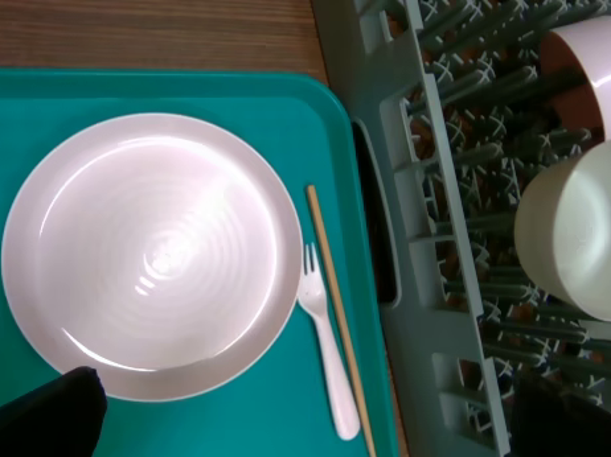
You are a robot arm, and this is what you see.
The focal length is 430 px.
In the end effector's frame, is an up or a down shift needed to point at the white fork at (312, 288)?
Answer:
The gripper should go down.
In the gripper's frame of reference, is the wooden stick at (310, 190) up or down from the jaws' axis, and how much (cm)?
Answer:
The gripper should go 4.2 centimeters down.
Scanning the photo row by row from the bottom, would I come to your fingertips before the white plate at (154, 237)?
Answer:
Yes.
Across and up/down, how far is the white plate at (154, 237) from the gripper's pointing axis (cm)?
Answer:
Shift 10.5 centimeters left and 5.4 centimeters down.
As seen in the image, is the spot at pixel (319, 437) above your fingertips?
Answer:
No.
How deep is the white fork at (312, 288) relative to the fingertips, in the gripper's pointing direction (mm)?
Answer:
Roughly 210 millimeters ahead of the tips.
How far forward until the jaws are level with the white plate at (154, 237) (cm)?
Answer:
About 19.0 centimeters, forward only.
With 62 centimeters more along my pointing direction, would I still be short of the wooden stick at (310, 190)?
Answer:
No
